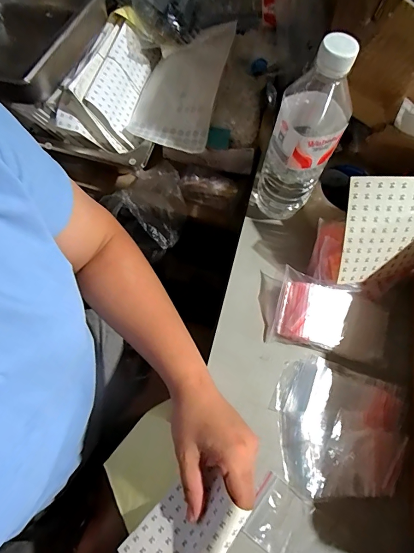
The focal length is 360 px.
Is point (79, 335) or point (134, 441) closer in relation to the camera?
point (79, 335)

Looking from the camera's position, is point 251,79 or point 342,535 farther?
point 251,79

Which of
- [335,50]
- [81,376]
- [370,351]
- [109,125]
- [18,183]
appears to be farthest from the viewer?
[109,125]

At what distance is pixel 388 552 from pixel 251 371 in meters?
0.209

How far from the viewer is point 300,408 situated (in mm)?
396

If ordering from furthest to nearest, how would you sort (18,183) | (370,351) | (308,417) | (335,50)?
1. (370,351)
2. (308,417)
3. (335,50)
4. (18,183)

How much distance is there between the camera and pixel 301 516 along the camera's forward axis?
357 millimetres

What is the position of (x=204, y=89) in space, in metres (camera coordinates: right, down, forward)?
(-0.003, -0.282, 0.551)

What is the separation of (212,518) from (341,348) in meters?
0.228

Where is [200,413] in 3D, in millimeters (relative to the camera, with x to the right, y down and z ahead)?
(-6, 125, 334)

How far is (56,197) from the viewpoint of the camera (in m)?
0.323

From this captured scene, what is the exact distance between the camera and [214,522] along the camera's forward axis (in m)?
0.305

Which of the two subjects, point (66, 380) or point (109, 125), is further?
point (109, 125)

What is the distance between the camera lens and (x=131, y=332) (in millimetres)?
391

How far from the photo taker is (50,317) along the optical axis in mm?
295

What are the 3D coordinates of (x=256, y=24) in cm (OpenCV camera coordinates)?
(7.9, -40.6, 58.7)

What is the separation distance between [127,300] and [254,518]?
250 mm

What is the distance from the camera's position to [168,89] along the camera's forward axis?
0.566m

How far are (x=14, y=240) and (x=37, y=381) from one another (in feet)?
0.370

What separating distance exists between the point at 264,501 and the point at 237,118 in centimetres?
48.9

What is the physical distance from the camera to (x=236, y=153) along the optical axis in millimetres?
560

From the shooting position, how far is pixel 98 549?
1.635 feet

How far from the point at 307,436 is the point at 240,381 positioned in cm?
8.8
